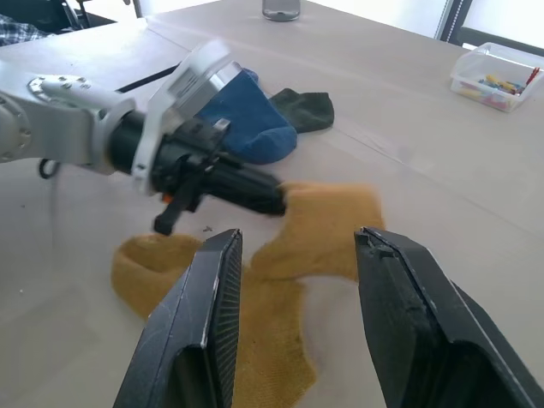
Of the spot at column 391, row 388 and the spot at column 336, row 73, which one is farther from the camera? the spot at column 336, row 73
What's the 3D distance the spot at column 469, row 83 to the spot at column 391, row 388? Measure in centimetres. 51.5 cm
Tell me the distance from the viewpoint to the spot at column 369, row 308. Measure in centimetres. 8.5 cm
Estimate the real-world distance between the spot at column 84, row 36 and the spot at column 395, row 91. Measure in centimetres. 56.1 cm
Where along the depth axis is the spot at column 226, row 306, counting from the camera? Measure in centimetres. 7.0 cm
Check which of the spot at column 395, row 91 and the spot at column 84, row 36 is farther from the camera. the spot at column 84, row 36
